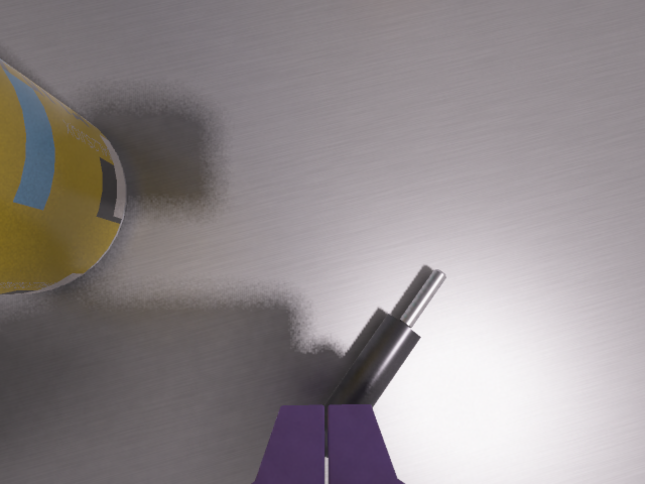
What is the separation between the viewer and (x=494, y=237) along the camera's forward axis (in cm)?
12.8

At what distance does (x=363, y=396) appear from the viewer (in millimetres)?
113

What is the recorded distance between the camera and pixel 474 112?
132 millimetres

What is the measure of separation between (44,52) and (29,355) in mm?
88

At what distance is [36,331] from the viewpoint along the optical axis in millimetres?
125

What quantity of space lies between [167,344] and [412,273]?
72 mm

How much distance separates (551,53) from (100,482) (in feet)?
0.59

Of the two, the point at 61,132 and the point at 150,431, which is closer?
the point at 61,132

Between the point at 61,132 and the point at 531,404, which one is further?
the point at 531,404

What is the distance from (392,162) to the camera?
0.427 ft

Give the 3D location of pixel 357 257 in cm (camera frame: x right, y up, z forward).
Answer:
(1.0, -0.5, 12.7)

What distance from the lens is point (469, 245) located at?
128 mm

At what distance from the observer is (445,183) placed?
5.11 inches

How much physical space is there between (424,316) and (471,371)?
0.02m

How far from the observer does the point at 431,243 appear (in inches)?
5.03

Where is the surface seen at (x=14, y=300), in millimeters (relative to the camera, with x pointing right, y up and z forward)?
(-86, -17, 126)

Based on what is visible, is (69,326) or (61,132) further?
(69,326)

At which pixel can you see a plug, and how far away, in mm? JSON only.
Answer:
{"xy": [383, 354], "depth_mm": 114}
